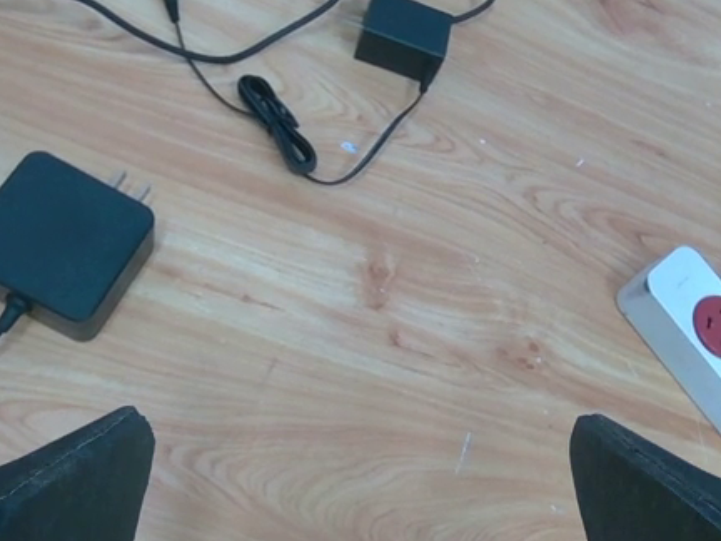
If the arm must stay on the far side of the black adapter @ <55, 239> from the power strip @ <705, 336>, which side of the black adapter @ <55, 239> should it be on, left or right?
Left
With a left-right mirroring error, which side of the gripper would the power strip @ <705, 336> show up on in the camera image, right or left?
Left
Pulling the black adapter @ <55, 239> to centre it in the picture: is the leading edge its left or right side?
Right
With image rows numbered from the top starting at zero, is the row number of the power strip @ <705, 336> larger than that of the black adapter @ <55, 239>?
Yes
